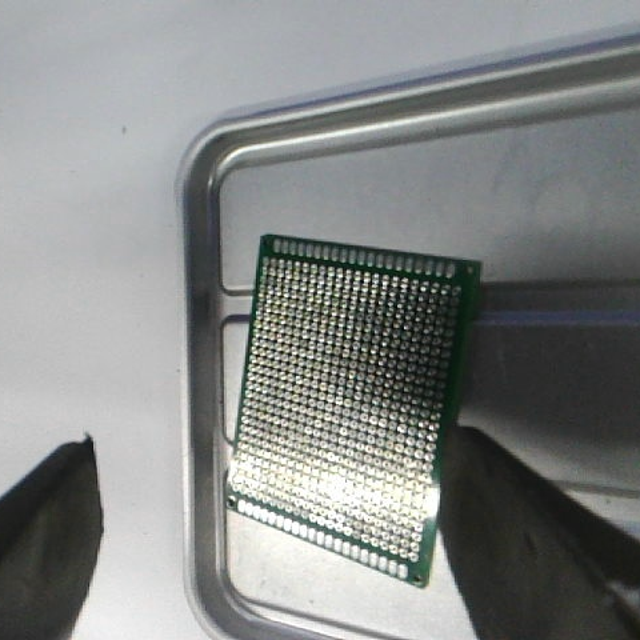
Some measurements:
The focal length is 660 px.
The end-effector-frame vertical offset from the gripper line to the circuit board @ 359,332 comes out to 0.005 m up.
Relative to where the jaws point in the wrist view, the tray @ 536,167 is 0.048 m up.
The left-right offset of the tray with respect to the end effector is 0.059 m right.
